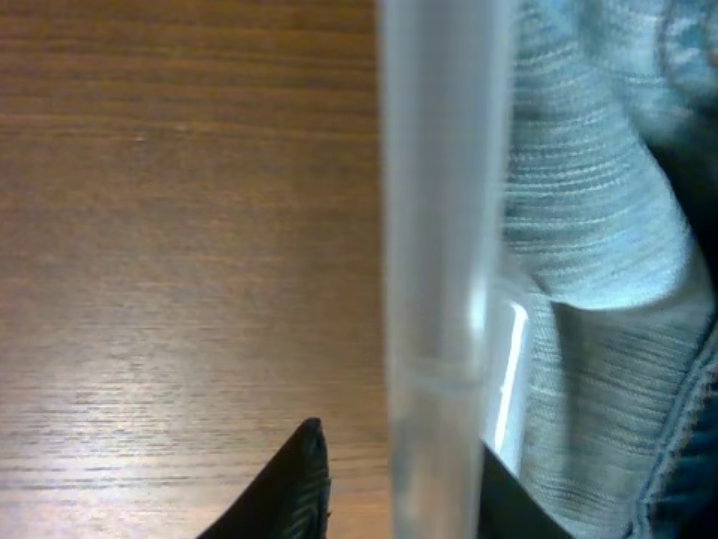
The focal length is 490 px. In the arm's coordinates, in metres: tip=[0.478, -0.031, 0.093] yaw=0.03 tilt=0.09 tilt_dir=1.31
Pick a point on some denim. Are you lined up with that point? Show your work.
Denim: pixel (597, 225)
Going straight down, the gripper lands at: (381, 261)
Gap right in the picture ≈ 0.079 m
Gap up in the picture ≈ 0.018 m
Picture right, in the arm's axes = (cos(yaw), sin(yaw)) = (cos(0.03), sin(0.03)) = (1.000, 0.030)
Picture up, in the arm's axes = (-sin(yaw), cos(yaw)) = (-0.030, 1.000)
Move = gap right · picture right + gap up · picture up = 0.079 · (1.000, 0.030) + 0.018 · (-0.030, 1.000) = (0.078, 0.020) m
New position = tip + move = (0.478, -0.031) + (0.078, 0.020) = (0.556, -0.011) m
Distance to move = √(0.078² + 0.020²) = 0.081 m
Lined up (within 0.02 m)? 0.081 ≥ 0.02, so no
